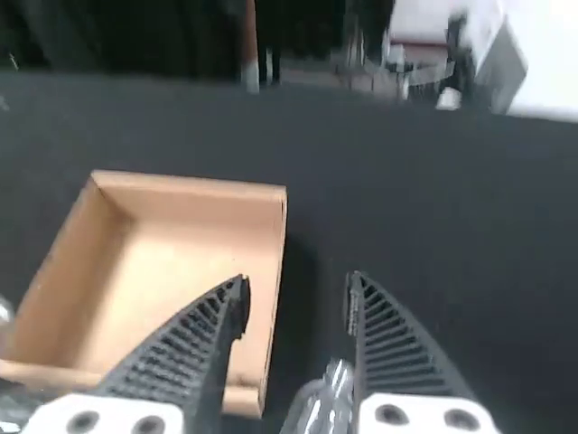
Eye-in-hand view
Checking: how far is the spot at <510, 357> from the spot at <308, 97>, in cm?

28.4 centimetres.

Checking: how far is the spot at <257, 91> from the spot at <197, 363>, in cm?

36.4 centimetres.

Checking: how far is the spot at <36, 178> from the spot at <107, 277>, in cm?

12.6 centimetres.

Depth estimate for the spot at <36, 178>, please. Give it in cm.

36.7 centimetres.

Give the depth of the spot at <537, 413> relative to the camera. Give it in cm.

25.8 centimetres.

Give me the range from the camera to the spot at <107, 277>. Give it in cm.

31.7 centimetres.

